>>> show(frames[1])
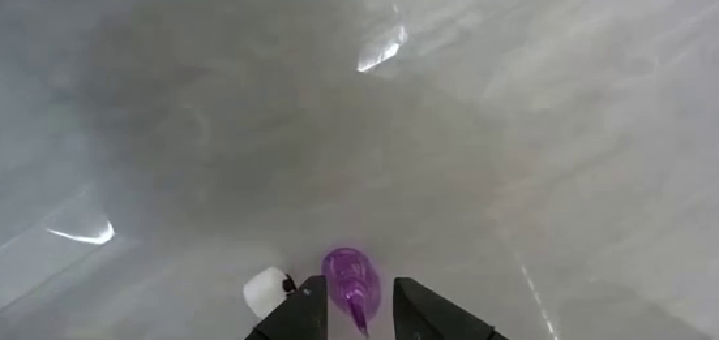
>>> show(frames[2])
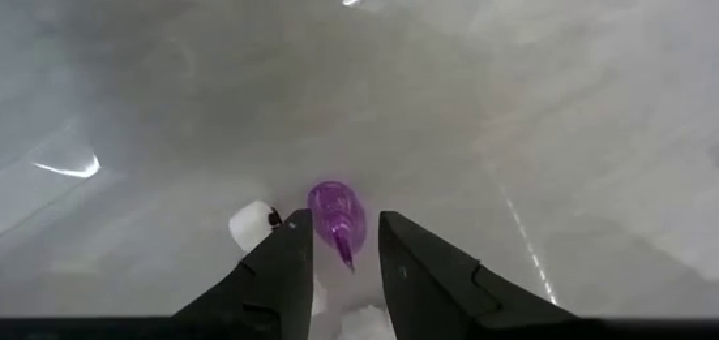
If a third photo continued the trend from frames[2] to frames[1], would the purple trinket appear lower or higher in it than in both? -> lower
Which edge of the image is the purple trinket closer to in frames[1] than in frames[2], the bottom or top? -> bottom
